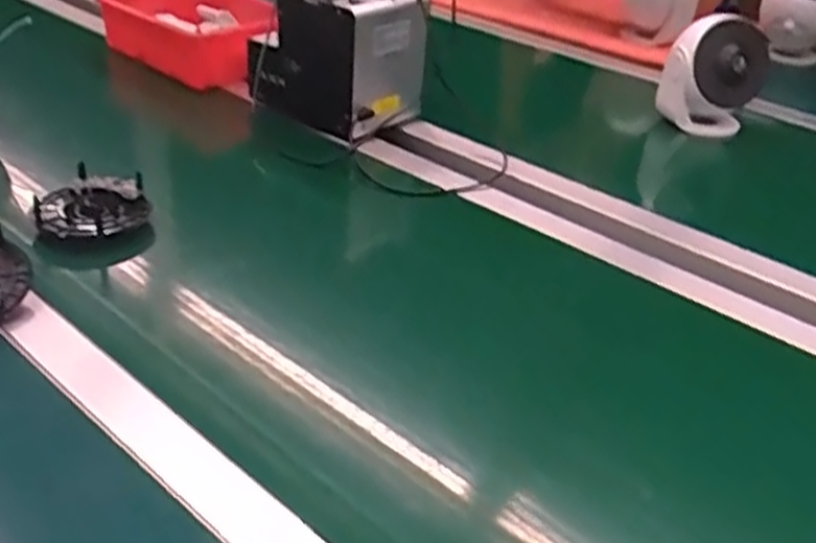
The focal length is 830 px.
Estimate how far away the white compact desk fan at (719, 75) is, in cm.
104.6
